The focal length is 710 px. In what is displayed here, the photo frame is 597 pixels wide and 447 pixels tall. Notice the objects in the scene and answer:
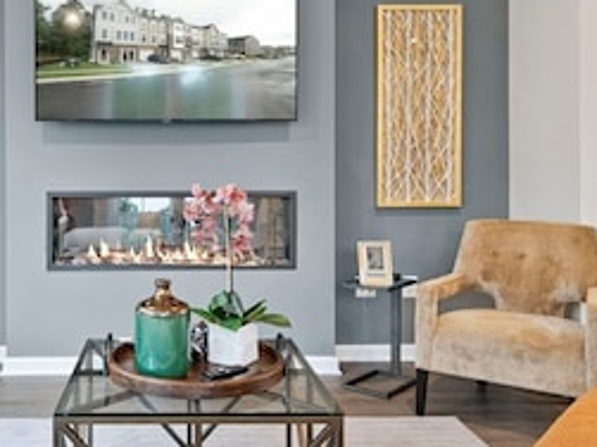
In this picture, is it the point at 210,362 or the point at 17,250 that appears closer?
the point at 210,362

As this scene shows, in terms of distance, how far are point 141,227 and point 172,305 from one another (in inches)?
71.1

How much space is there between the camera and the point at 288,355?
2539 mm

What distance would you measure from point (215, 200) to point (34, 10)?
1958 millimetres

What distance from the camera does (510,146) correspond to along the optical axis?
4370 mm

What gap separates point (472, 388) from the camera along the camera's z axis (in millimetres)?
3859

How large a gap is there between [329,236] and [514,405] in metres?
1.19

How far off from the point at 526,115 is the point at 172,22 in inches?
79.5

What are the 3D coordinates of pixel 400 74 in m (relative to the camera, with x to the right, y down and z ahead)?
(0.56, -0.87, 4.23)

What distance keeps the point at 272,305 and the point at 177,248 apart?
606 mm

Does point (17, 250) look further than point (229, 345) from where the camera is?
Yes

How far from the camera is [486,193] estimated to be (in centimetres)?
438

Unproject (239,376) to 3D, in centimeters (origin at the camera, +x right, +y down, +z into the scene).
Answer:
(-19, 46, 219)

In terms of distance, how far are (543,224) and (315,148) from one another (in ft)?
3.84

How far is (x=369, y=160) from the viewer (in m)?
4.26

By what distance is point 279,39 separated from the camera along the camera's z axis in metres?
3.80

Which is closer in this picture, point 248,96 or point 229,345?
point 229,345

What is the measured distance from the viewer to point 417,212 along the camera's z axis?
4.32 metres

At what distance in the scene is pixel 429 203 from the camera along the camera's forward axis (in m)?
4.31

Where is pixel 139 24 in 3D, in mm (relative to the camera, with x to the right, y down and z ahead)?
(-859, -1065, 3645)

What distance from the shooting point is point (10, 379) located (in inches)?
142
